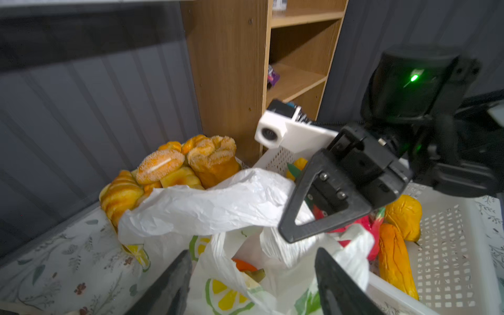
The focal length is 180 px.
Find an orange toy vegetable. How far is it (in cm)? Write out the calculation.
Position in the image: (392, 258)
Edge pixels: (379, 267), (408, 259)
Apparent span = √((408 - 379)² + (267 - 259)²) = 30 px
Real span ≈ 4.7 cm
Depth = focal length × real span / apparent span = 180 × 4.7 / 30 = 28.2 cm
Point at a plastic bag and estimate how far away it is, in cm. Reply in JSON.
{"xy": [181, 212], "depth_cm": 15.5}
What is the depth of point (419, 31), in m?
0.424
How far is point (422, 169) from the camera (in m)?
0.185
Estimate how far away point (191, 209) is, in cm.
15.4
